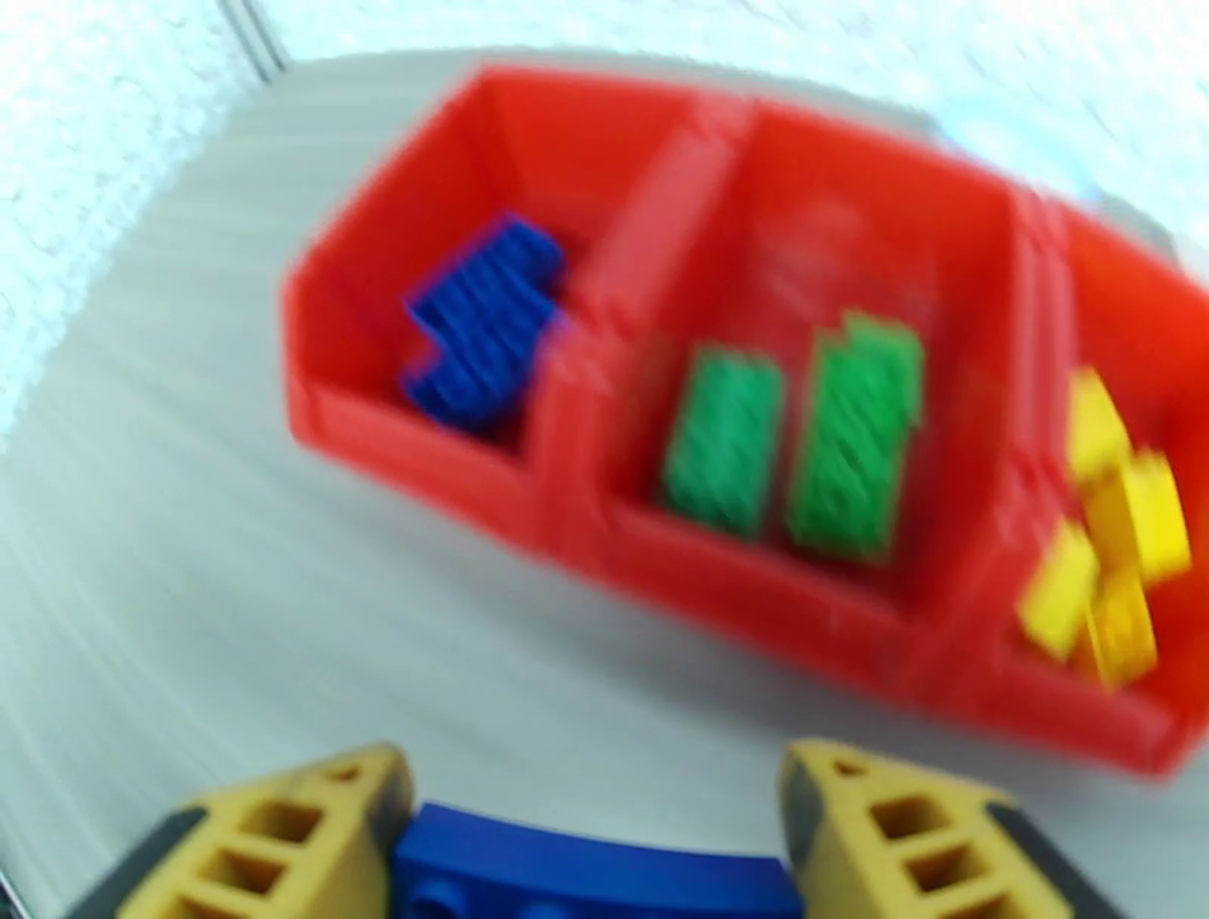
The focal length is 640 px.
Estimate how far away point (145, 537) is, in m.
0.256
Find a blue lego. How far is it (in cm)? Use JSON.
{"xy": [460, 866], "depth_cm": 6.5}
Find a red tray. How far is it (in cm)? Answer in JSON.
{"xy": [711, 215], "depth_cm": 18.5}
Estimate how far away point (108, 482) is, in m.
0.276
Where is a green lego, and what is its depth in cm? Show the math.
Location: (720, 454)
Endpoints: (674, 429), (774, 451)
Size in the image = √((774 − 674)² + (451 − 429)²) = 102 px
Physical size ≈ 3.4 cm
Depth = focal length × physical size ÷ size in the image = 640 × 3.4 ÷ 102 = 21.3 cm
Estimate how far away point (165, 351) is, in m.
0.309
